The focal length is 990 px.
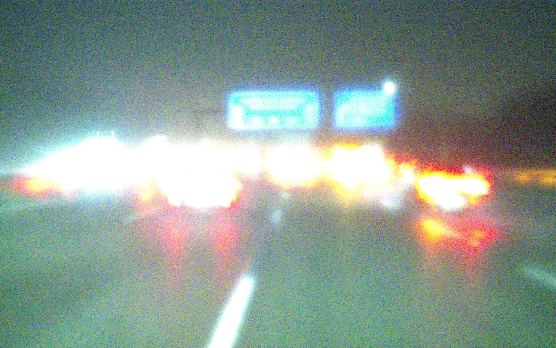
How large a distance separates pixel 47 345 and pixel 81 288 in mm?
3376

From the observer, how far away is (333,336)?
332 inches

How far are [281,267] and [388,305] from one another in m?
3.60

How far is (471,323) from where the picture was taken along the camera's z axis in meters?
9.19

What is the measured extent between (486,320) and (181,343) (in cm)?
302

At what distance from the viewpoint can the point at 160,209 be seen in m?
24.1

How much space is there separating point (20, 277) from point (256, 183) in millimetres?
12267

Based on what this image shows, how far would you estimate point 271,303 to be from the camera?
10235 millimetres

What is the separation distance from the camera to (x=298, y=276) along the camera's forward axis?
12561 mm

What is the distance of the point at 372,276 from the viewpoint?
41.3 feet

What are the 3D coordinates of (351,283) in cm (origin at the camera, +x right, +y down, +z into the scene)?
(90, 134, 1180)

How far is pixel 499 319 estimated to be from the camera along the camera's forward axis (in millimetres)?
9547

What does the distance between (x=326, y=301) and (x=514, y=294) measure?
213cm

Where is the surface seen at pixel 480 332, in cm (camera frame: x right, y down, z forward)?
(183, 144, 889)

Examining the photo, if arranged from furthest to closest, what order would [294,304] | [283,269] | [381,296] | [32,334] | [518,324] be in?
[283,269], [381,296], [294,304], [518,324], [32,334]

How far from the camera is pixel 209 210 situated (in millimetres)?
24257

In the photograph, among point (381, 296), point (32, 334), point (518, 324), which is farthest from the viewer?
point (381, 296)

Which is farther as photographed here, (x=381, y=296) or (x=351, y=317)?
(x=381, y=296)

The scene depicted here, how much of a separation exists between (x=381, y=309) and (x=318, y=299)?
96cm

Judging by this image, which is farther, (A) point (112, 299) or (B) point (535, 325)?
(A) point (112, 299)

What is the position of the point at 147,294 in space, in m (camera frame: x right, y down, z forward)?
(-1.42, 1.36, 10.98)

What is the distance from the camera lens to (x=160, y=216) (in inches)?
942

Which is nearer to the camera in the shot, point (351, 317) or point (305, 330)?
point (305, 330)
